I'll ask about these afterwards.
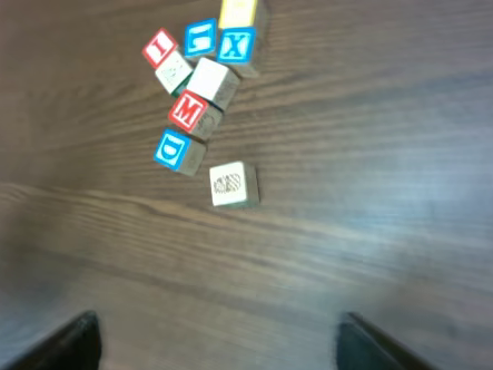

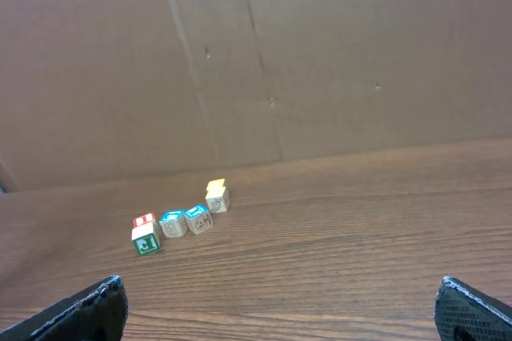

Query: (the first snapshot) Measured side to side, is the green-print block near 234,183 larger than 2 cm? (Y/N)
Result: Y
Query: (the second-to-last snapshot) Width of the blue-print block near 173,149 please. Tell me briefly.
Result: A grasp on the blue-print block near 173,149 requires a jaw opening of about 4.2 cm.
